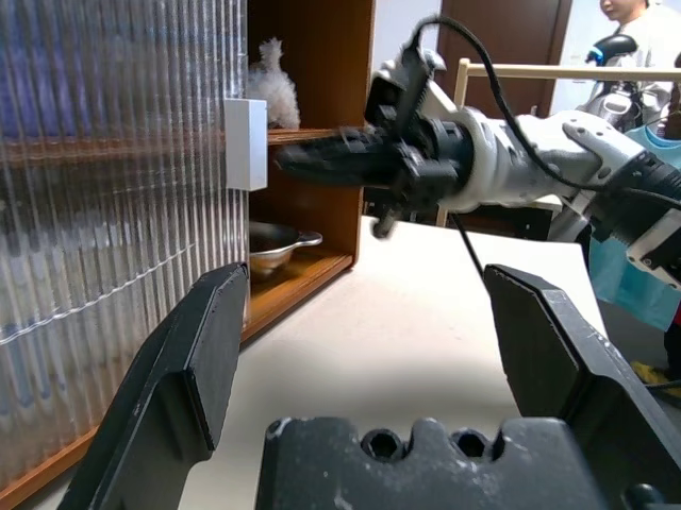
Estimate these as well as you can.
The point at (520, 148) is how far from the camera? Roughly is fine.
29 cm
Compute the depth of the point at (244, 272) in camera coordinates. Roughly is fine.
11 cm
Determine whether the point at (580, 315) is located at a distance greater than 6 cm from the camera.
Yes
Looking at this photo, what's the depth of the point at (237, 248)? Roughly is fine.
31 cm
